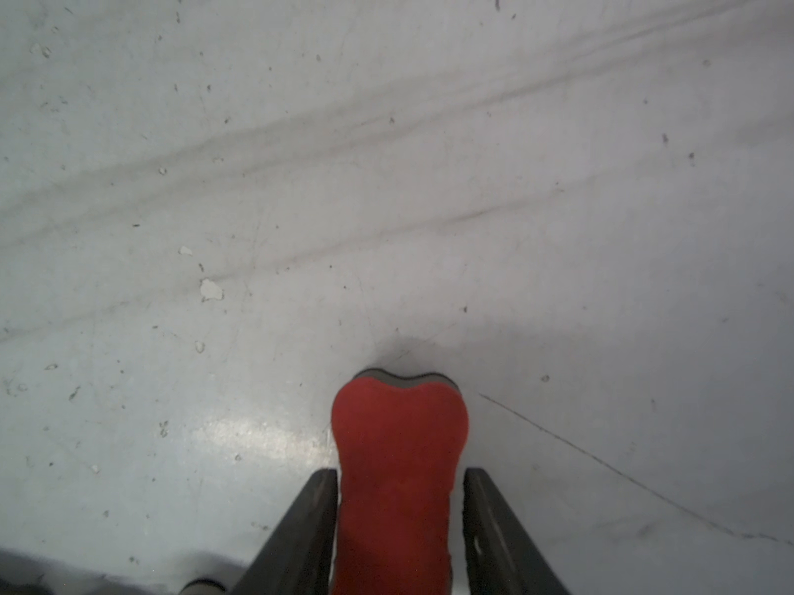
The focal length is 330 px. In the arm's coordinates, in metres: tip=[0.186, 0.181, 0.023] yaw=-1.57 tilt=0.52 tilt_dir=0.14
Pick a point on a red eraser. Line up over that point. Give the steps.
Red eraser: pixel (399, 437)
Going straight down, the gripper lands at: (401, 487)
Gap right in the image ≈ 0.000 m
Gap up in the image ≈ 0.017 m
Image right, in the arm's axes = (cos(yaw), sin(yaw)) = (cos(-1.57), sin(-1.57)) = (0.001, -1.000)
Image up, in the arm's axes = (-sin(yaw), cos(yaw)) = (1.000, 0.001)
Move = gap right × image right + gap up × image up = 0.000 × (0.001, -1.000) + 0.017 × (1.000, 0.001) = (0.017, 0.000) m
New position = tip + move = (0.186, 0.181) + (0.017, 0.000) = (0.203, 0.181) m
Length of the move = √(0.017² + 0.000²) = 0.017 m
Already lined up (within 0.02 m)? 0.017 < 0.02, so yes
